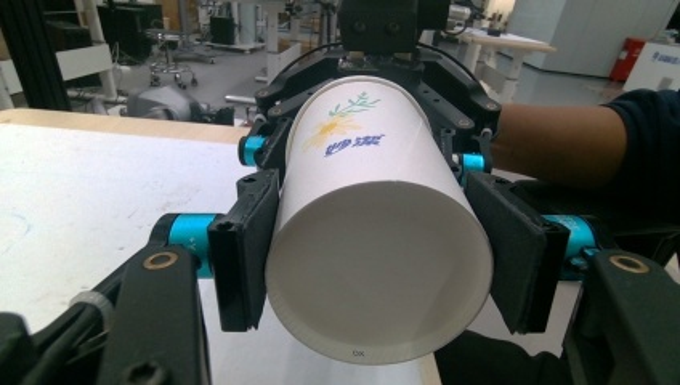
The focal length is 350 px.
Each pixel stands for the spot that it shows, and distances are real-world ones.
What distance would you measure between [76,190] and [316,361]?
296mm

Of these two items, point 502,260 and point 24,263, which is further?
point 24,263

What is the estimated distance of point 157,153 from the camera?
427 mm

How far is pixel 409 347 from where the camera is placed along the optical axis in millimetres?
86

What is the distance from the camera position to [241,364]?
20.1cm

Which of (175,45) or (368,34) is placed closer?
(368,34)

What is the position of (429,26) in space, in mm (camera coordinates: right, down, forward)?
(49, -91, 190)

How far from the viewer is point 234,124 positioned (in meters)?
2.067

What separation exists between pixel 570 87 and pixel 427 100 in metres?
5.483

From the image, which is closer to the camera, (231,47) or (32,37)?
(32,37)

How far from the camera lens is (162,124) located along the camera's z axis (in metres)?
0.543

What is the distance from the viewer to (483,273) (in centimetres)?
7.9

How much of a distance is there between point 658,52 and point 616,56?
2.556 feet

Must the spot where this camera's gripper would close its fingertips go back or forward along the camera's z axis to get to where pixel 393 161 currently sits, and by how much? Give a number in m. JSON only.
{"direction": "back", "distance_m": 0.035}

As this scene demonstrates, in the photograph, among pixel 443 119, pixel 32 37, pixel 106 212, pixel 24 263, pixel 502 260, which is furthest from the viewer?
pixel 32 37

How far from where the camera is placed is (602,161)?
0.281 m

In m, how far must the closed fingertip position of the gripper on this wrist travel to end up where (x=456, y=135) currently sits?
0.076

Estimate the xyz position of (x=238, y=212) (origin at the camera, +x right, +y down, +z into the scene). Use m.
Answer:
(-0.023, 0.005, 0.079)

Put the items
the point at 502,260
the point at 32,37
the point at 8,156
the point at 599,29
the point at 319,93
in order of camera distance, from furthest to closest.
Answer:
the point at 599,29 → the point at 32,37 → the point at 8,156 → the point at 319,93 → the point at 502,260

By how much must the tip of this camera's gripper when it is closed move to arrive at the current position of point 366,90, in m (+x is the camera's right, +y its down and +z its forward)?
(0.000, -0.044, 0.013)

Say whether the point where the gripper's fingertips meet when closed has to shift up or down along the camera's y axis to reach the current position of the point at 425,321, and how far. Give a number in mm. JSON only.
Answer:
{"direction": "down", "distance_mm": 24}

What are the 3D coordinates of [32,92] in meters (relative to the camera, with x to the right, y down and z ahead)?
(-0.953, -0.310, 1.072)

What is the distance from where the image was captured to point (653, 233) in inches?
11.15

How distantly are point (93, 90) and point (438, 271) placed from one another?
3.058 meters

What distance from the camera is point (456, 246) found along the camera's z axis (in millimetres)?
77

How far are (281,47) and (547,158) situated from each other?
2.859 meters

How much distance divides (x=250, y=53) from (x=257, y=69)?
985mm
